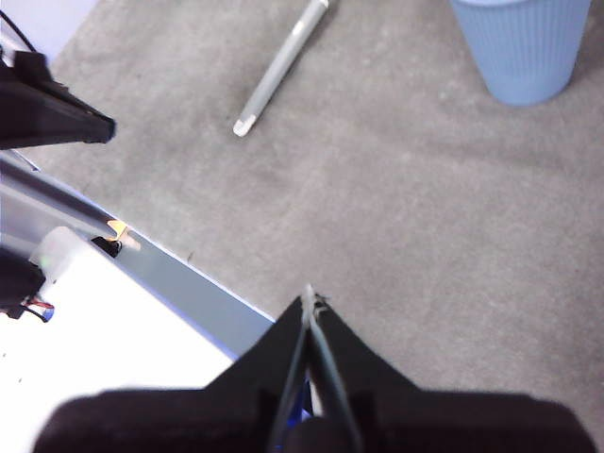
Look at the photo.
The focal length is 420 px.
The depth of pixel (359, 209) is 335mm.
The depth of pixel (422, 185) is 318mm.
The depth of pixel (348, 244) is 328mm.
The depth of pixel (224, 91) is 480mm.
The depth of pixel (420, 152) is 330mm.
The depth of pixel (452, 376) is 260mm.
